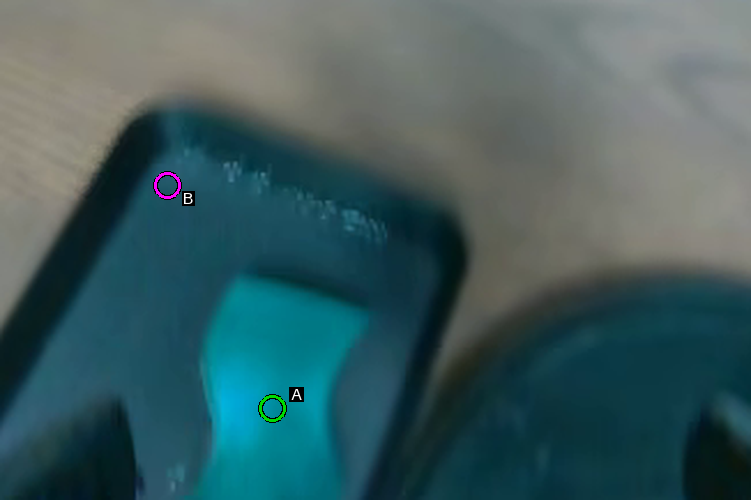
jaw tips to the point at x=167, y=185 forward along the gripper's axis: 29.1 cm
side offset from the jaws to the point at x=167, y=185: 13.2 cm to the left
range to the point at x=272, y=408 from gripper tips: 26.5 cm
